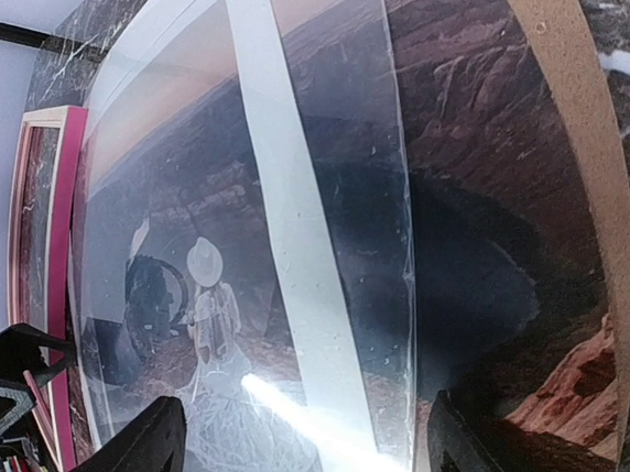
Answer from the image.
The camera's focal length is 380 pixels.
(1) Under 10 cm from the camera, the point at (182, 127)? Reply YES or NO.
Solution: NO
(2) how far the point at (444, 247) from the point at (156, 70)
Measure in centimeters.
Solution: It's about 19.1 cm.
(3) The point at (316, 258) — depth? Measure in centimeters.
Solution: It's 12.6 cm away.
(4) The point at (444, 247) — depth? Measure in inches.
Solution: It's 3.9 in away.
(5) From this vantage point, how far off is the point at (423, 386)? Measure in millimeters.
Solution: 102 mm.
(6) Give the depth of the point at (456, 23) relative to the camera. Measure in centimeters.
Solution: It's roughly 9.6 cm from the lens.
